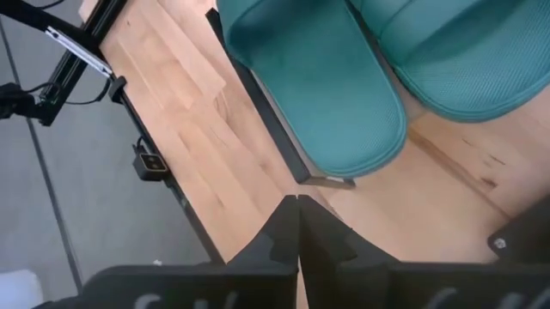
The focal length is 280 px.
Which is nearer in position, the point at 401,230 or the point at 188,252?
the point at 401,230

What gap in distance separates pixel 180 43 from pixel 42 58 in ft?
10.860

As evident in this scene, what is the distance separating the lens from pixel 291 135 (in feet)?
0.766

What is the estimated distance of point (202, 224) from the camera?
48.4 cm

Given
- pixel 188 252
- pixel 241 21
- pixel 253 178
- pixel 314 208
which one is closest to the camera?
pixel 314 208

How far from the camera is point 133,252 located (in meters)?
1.848

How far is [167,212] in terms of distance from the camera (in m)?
1.740

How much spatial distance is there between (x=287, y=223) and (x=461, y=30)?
185 mm

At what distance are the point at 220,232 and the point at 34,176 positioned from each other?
312.5 centimetres

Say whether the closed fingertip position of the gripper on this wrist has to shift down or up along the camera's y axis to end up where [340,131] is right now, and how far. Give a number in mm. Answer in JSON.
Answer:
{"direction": "up", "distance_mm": 37}

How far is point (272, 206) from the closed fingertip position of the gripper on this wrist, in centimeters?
31.7

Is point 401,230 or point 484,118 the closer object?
point 484,118

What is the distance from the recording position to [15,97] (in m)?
0.702

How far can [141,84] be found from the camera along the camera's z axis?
2.014 ft

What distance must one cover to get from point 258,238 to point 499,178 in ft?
1.096

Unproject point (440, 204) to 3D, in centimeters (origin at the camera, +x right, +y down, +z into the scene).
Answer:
(19.3, 5.6, 31.8)

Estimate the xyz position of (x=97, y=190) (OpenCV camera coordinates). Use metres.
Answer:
(-1.349, 0.268, 2.138)

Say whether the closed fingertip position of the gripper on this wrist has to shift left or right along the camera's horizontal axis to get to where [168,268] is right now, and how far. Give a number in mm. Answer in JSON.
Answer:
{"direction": "left", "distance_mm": 24}

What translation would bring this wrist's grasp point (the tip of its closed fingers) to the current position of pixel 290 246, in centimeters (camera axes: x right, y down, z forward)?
(-0.6, 0.3, -4.3)

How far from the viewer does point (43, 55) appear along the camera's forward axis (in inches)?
113.76

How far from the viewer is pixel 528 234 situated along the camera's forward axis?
0.859ft

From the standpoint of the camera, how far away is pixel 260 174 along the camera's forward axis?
438 mm

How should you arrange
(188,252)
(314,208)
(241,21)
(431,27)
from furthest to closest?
(188,252) → (241,21) → (431,27) → (314,208)

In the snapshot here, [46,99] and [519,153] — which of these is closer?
[519,153]

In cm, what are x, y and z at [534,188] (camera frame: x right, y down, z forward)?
(26.6, 3.3, 28.2)

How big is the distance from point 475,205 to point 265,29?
0.288 m

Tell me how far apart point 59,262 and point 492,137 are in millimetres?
2946
